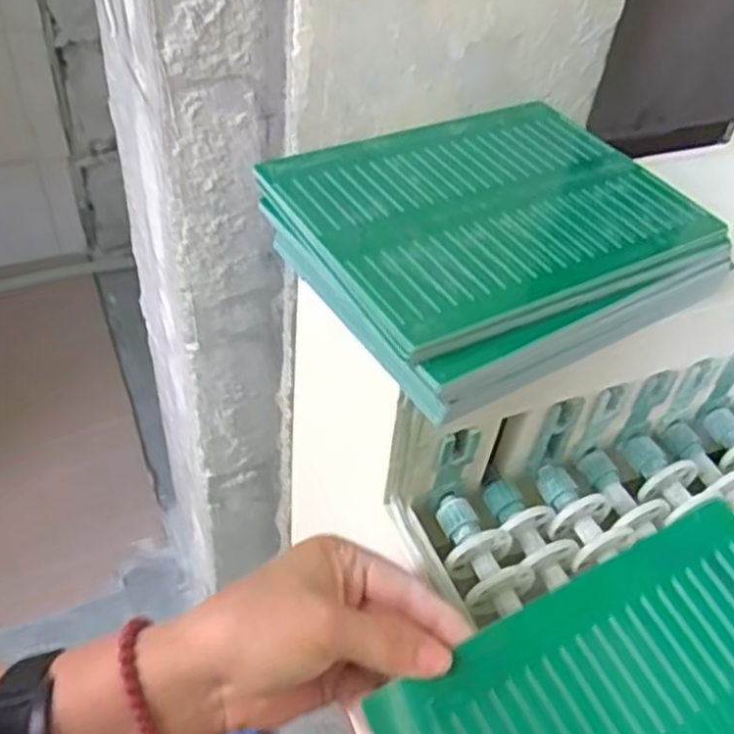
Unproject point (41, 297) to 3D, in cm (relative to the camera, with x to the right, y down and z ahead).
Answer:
(-84.9, -18.2, 195.7)

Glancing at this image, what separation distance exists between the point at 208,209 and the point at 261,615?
0.51m

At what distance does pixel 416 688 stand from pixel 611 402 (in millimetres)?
219

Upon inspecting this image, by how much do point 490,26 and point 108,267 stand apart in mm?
1961

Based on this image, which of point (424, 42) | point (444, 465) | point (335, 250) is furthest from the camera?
point (424, 42)

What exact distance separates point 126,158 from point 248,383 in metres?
0.33

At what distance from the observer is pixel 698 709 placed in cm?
32.7

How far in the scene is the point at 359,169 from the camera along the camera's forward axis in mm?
415

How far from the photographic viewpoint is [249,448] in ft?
3.35

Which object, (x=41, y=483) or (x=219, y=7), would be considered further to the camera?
(x=41, y=483)

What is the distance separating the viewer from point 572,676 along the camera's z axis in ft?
1.07

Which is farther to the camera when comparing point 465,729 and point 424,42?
point 424,42

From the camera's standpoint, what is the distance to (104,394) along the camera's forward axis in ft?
5.97

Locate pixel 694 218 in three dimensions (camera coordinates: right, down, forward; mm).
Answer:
(176, -80, 404)

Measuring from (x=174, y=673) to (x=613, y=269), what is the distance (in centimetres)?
27.2

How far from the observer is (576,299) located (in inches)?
14.07

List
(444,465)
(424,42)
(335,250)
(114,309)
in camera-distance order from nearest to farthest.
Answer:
(335,250) < (444,465) < (424,42) < (114,309)

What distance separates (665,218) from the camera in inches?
15.93

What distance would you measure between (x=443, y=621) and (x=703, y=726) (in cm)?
11.8

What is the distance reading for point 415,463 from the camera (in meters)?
0.42

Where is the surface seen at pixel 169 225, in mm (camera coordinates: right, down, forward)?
(-198, -141, 748)

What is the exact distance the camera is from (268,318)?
862 mm

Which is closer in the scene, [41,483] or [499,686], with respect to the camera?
[499,686]
